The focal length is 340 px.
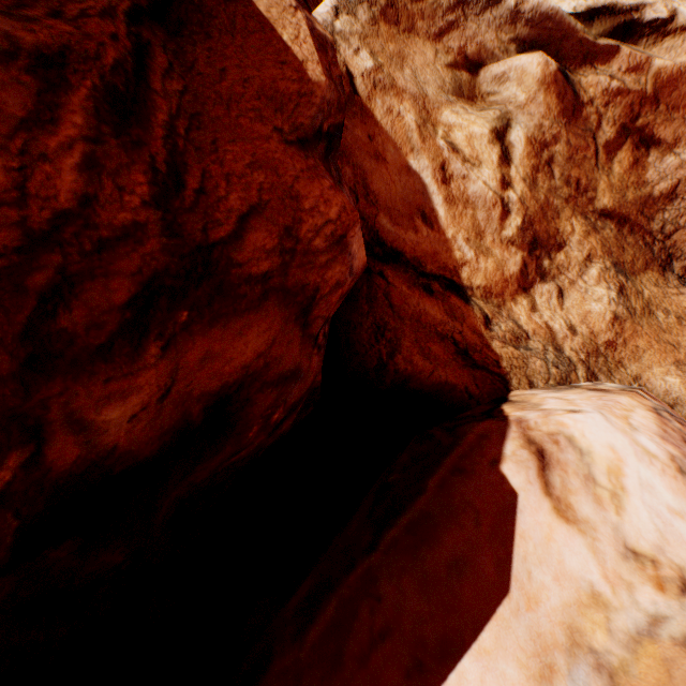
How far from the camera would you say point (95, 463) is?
8.79ft

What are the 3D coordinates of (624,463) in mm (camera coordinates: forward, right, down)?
(4738, 3887, 1666)

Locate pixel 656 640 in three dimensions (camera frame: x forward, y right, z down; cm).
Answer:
(327, 299, 284)

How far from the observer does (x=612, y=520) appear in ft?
13.8

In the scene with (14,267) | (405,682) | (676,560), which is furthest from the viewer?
(676,560)

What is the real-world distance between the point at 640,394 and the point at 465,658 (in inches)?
252

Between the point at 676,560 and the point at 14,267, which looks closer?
the point at 14,267

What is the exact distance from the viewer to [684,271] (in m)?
8.74

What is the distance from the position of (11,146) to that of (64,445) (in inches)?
76.0

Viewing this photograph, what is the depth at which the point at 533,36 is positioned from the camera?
7230 mm

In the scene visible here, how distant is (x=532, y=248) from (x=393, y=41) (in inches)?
206

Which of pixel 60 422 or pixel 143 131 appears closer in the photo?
pixel 60 422

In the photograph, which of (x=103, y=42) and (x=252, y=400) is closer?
(x=103, y=42)

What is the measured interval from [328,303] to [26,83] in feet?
9.73

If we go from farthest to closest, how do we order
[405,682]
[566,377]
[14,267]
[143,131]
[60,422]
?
[566,377] → [405,682] → [143,131] → [60,422] → [14,267]

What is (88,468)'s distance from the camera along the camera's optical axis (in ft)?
8.71

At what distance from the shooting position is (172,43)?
3342mm

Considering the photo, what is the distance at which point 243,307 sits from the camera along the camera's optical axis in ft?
10.7

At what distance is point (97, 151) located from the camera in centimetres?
237

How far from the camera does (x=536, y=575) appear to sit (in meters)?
3.82

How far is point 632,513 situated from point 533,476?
3.83 ft

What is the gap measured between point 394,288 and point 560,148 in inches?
194

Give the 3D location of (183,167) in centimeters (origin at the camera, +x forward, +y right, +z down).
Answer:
(298, -138, -152)
